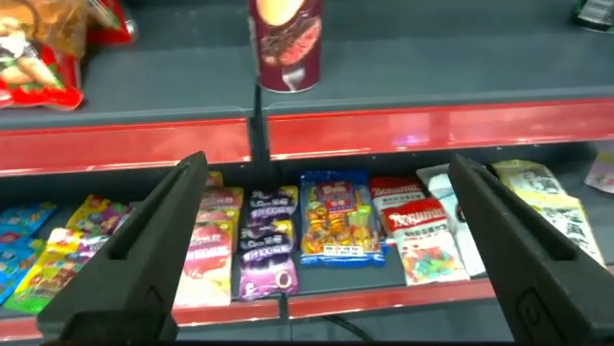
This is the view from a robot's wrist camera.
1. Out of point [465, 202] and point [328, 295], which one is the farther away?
Point [328, 295] is further away.
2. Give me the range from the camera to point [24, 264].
0.627 m.
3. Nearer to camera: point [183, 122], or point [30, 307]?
That would be point [183, 122].
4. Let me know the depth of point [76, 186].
I'd estimate 0.732 m.
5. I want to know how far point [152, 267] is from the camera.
Somewhere near 0.078 m.
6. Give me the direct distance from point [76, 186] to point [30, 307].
Approximately 0.270 m.
